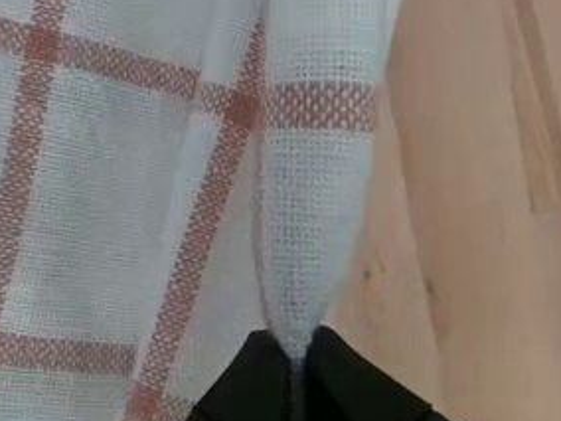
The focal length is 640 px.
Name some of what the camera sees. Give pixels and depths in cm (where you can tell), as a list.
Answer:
- narrow ridge [322,109]
- towel [297,319]: 10.3 cm

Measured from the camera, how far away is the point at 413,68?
0.177 meters

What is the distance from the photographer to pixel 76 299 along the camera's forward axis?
13.9 cm

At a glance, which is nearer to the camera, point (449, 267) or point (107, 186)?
point (107, 186)

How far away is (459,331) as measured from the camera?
19.0 centimetres

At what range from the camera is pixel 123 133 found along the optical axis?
142 mm

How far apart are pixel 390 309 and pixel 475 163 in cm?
4.9

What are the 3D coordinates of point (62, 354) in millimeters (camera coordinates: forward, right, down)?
(139, -49, 32)

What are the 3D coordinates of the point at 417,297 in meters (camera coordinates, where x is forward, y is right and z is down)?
(0.182, 0.038, 0.025)

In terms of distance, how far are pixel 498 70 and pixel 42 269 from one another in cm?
13.7

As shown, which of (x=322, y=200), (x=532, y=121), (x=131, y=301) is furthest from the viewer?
(x=532, y=121)

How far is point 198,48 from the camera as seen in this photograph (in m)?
0.147

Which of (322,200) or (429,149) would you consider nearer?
(322,200)

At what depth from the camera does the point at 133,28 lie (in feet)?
0.462

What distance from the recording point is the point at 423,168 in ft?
0.592

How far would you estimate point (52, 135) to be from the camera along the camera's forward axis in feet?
0.444

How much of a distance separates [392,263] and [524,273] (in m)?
0.050
